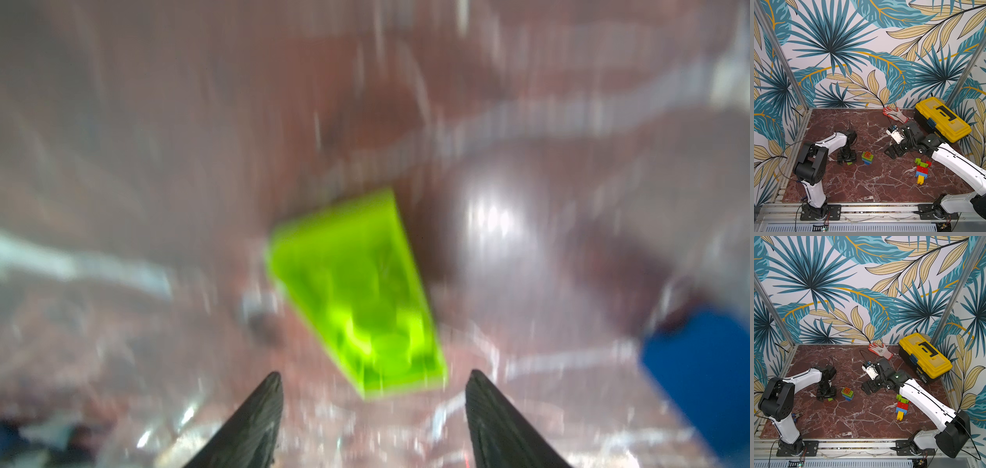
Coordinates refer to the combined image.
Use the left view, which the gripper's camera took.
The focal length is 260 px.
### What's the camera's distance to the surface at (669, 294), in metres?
Around 0.090 metres.

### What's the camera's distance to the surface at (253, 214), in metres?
Around 0.071 metres.

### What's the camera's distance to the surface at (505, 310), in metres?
Around 0.094 metres.

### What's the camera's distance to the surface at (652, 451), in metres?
Around 0.181 metres.

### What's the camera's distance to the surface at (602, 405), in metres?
Around 0.139 metres.

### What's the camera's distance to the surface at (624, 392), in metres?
Around 0.131 metres.

